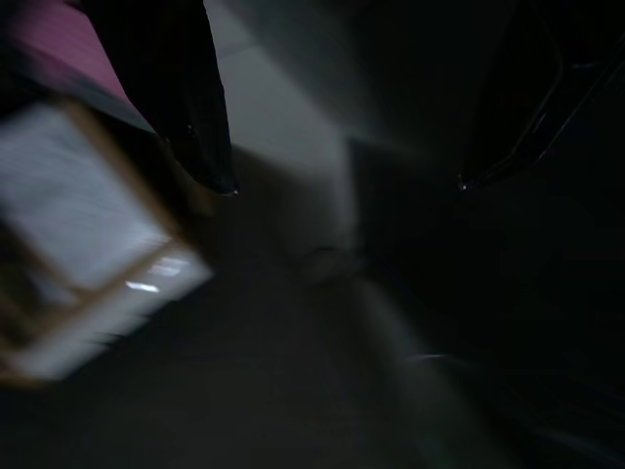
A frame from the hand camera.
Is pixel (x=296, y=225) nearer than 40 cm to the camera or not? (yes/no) No.
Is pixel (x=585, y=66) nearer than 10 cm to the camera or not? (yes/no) Yes.
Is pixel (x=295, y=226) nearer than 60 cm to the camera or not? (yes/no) No.
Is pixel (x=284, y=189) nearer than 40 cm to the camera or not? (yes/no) No.
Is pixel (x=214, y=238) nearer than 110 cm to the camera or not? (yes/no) Yes.
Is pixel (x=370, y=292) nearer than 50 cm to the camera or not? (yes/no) No.
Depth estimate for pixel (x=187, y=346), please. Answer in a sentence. The camera is 89.6 cm from pixel (x=187, y=346).
